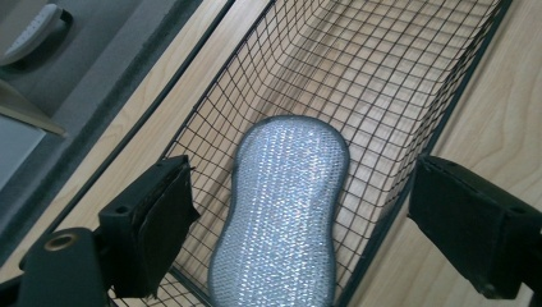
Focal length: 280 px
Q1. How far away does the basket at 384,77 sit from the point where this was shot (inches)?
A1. 10.2 inches

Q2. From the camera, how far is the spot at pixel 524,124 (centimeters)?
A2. 21.4 centimeters

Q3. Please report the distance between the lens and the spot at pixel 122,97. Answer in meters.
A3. 1.107 meters

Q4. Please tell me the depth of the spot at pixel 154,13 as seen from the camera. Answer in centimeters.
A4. 119.5 centimeters

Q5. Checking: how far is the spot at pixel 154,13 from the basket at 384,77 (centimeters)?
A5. 124.3 centimeters

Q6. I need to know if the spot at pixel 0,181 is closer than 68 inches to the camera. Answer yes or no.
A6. yes

